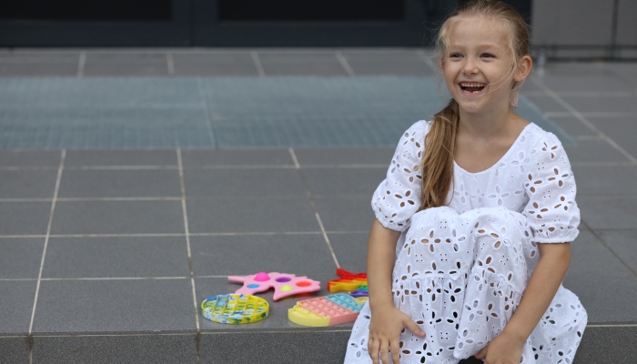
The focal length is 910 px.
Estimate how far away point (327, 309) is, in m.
2.350
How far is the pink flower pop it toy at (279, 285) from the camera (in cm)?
252.0
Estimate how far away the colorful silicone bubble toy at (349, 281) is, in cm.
252.5
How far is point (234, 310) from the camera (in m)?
2.338
